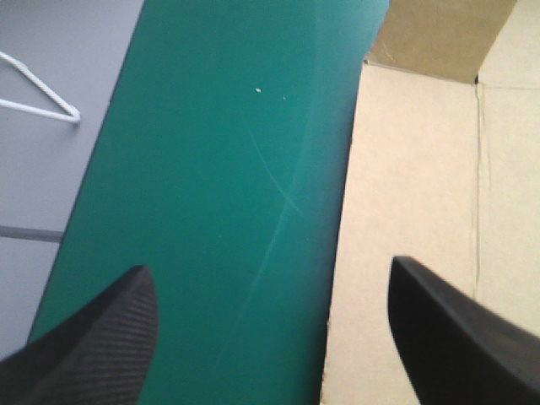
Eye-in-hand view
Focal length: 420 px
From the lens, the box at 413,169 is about 33.3cm away.
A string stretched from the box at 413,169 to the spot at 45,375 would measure 30.9cm.
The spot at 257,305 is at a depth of 32.5cm.
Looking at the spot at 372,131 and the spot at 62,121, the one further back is the spot at 62,121.
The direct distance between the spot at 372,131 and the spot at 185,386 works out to 24.3cm.
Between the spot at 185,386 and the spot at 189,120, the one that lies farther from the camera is the spot at 189,120.
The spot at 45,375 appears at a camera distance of 6.8cm.
